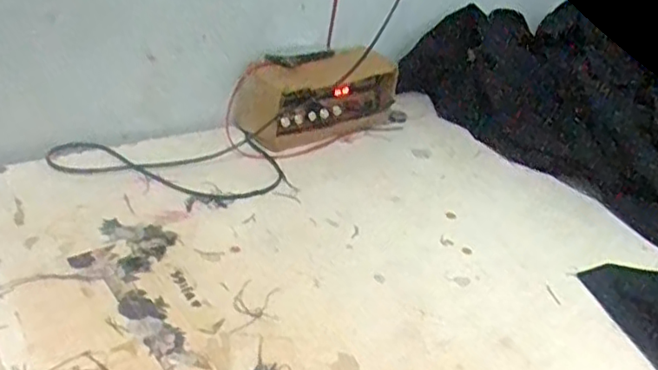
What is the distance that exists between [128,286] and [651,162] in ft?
1.739

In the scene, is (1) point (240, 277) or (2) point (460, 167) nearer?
(1) point (240, 277)

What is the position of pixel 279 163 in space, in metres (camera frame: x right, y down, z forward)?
(-0.052, -0.022, 0.675)

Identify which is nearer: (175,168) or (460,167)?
(175,168)

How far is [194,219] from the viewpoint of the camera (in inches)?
22.74

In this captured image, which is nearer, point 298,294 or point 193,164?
point 298,294

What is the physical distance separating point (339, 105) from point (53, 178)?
12.57 inches

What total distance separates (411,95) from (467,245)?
1.027 ft

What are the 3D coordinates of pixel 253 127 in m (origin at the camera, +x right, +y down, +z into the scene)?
(-0.080, -0.061, 0.680)

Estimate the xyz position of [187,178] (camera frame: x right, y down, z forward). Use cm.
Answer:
(-13.6, -0.6, 61.7)

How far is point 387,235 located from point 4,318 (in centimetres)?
31.8

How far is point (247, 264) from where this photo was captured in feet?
1.738

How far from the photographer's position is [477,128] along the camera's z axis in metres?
0.813

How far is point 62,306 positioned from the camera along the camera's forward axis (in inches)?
18.41

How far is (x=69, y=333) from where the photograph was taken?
44.3 cm

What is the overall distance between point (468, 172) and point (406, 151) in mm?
74

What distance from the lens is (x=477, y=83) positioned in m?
0.832

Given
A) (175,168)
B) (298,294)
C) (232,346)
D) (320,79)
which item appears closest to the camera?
(232,346)

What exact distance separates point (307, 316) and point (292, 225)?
4.71 inches

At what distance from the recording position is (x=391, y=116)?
795 millimetres

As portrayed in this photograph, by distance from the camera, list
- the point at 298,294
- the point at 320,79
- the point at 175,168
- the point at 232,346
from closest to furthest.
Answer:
the point at 232,346 → the point at 298,294 → the point at 175,168 → the point at 320,79

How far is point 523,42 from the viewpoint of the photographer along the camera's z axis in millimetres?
853

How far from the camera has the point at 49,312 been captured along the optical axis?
462 millimetres
